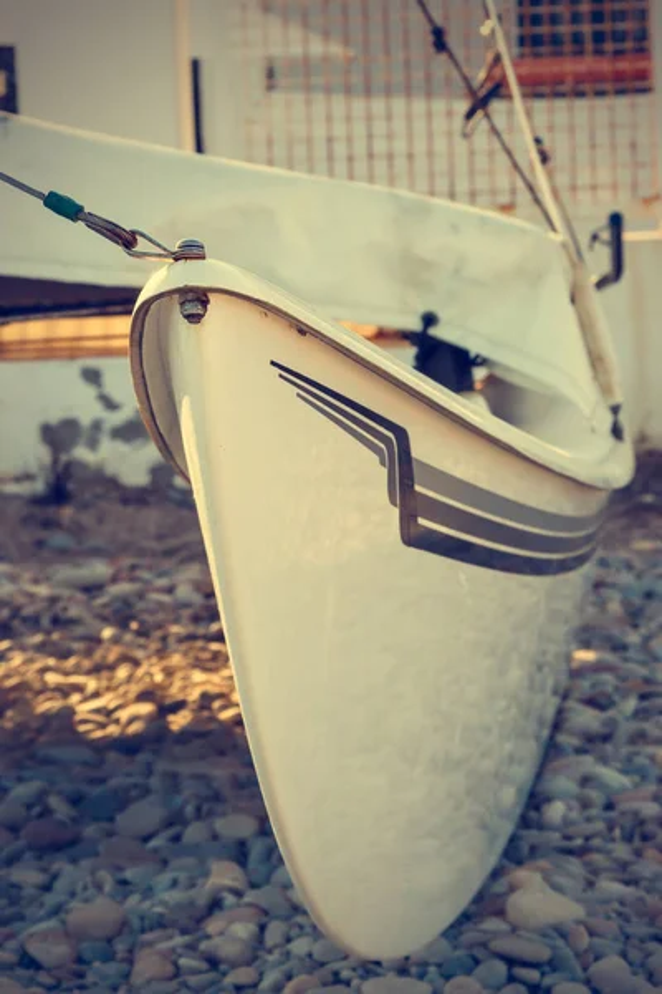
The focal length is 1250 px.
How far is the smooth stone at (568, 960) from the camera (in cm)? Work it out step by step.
Edges: (555, 947), (577, 980)
True span ≈ 7.9 cm
Apparent span = √((577 − 555)² + (980 − 947)²) = 40 px
Distance = focal length × true span / apparent span = 1250 × 7.9 / 40 = 246.9 cm
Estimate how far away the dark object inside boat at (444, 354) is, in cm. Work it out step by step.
Edges: (417, 331), (470, 392)
True span ≈ 23.6 cm
Apparent span = √((470 − 417)² + (392 − 331)²) = 81 px
Distance = focal length × true span / apparent span = 1250 × 23.6 / 81 = 364.2 cm
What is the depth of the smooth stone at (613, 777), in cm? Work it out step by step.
Edges: (592, 766), (629, 789)
True span ≈ 12.0 cm
Apparent span = √((629 − 592)² + (789 − 766)²) = 44 px
Distance = focal length × true span / apparent span = 1250 × 12.0 / 44 = 340.9 cm
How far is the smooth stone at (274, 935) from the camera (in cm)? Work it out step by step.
Edges: (275, 920), (275, 948)
True span ≈ 6.1 cm
Apparent span = 948 − 920 = 28 px
Distance = focal length × true span / apparent span = 1250 × 6.1 / 28 = 272.3 cm
